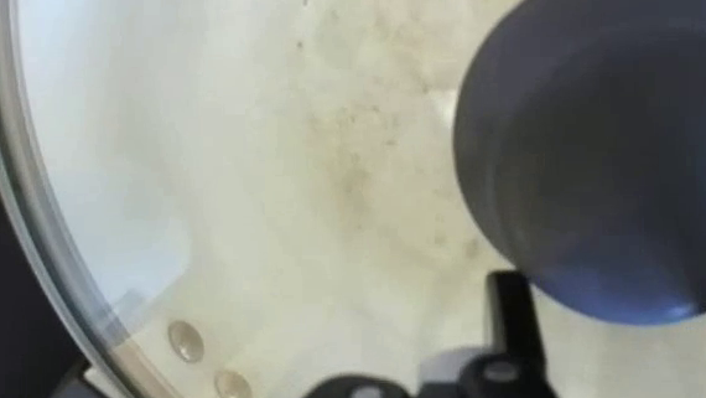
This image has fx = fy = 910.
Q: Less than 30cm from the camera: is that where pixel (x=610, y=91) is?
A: yes
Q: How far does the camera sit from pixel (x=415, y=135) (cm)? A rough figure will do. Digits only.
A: 26
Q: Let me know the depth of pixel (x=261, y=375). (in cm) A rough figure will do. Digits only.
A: 25
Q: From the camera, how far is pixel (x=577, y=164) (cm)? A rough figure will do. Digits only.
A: 15
